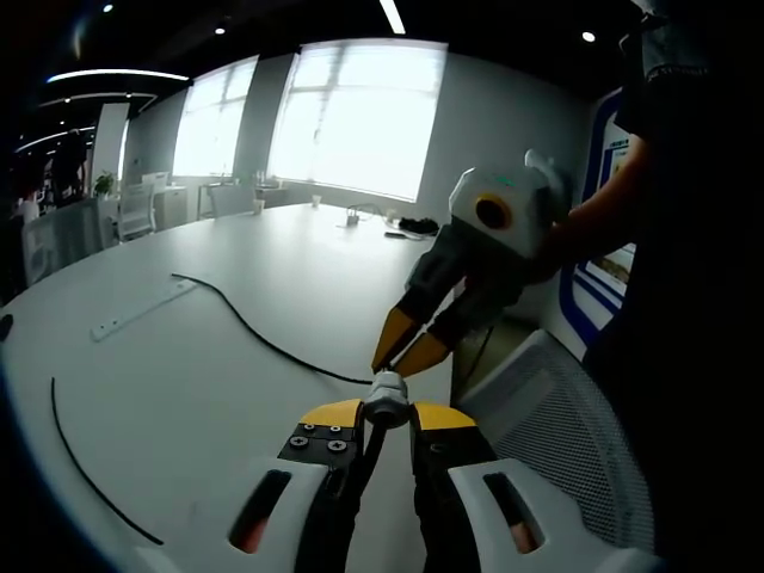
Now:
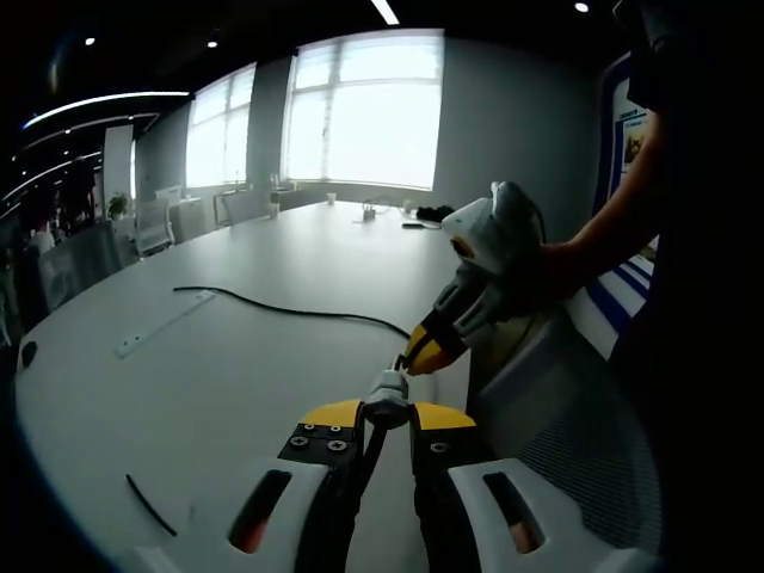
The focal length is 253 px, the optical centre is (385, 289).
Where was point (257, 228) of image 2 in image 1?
[240, 223]
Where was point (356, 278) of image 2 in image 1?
[338, 281]
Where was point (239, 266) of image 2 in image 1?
[220, 259]
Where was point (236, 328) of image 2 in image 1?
[216, 321]
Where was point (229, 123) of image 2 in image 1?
[223, 114]
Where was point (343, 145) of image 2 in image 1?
[332, 148]
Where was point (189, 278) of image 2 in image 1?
[170, 266]
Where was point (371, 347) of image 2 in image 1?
[353, 350]
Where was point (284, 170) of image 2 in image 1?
[271, 167]
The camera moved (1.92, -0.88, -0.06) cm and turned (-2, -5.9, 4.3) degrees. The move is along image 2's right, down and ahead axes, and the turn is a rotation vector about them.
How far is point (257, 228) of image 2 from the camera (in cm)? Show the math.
In image 1: (240, 223)
Lens distortion: too large to triangulate
Depth by eye ≈ 109.0 cm
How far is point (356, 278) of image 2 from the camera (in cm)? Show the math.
In image 1: (338, 281)
Lens distortion: small
Without the rotation = (338, 281) rotated by (2, 5.9, -4.3) degrees = (364, 275)
Shift in x = 364 - 356 = 8 px, too small to triangulate
Depth by eye ≈ 65.7 cm
